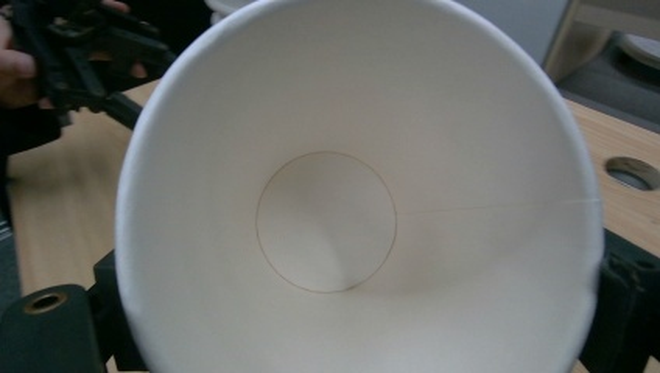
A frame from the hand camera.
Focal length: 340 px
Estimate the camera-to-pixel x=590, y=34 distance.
148.5cm

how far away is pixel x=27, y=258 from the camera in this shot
30.1cm

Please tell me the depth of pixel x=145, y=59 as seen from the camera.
30.9cm

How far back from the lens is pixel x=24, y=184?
37.0cm

